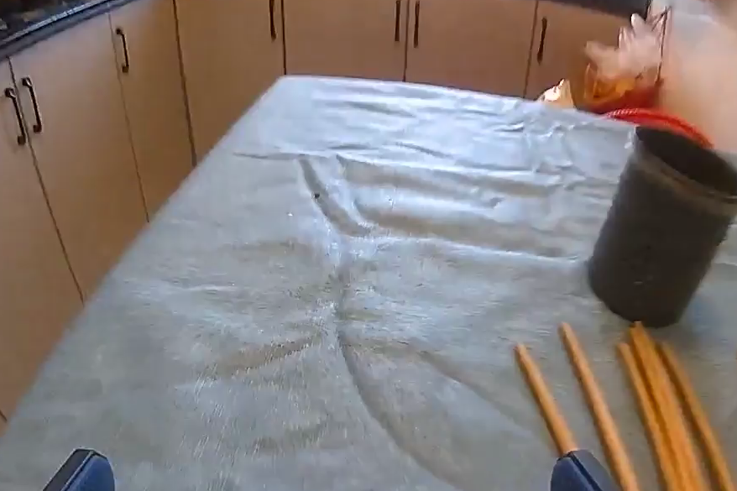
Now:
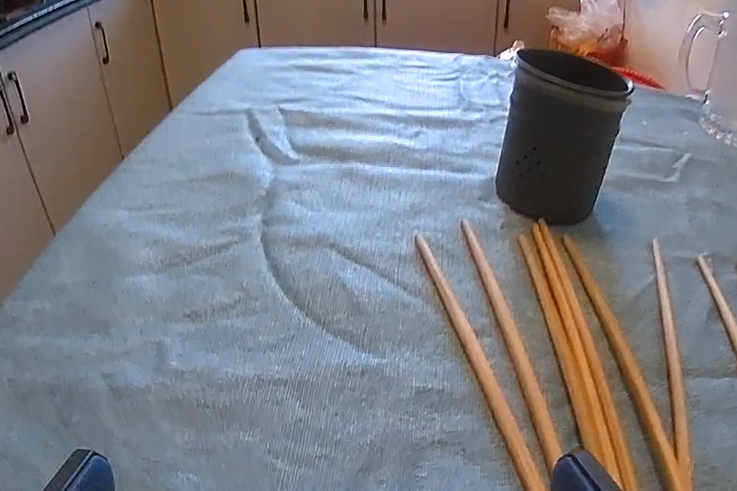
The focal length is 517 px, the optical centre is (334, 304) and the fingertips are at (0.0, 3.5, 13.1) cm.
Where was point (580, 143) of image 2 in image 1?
[692, 247]
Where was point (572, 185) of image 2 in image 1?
[676, 287]
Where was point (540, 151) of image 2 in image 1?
[652, 251]
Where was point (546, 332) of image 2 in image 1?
[656, 469]
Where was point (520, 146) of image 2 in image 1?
[628, 240]
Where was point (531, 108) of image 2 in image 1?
[644, 201]
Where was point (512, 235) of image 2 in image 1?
[612, 342]
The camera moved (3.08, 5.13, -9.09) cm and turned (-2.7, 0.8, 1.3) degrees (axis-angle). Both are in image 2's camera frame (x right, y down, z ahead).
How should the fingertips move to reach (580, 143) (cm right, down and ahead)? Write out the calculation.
Same point in image 1: (692, 247)
Lens distortion: too large to triangulate
Estimated depth: about 27.8 cm
Right of the camera: about 15.0 cm
Down from the camera: about -9.8 cm
From the fingertips = (right, down, depth) - fingertips = (15.0, -9.8, 27.8) - (0.0, 3.5, 13.1) = (15.0, -13.3, 14.7) cm
Would closing now pinch that exact spot? no
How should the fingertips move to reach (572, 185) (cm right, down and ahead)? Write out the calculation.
Same point in image 1: (676, 287)
Lens distortion: too large to triangulate
Estimated depth: about 30.1 cm
Right of the camera: about 15.3 cm
Down from the camera: about -7.7 cm
From the fingertips = (right, down, depth) - fingertips = (15.3, -7.7, 30.1) - (0.0, 3.5, 13.1) = (15.3, -11.2, 17.0) cm
Would closing now pinch that exact spot? no
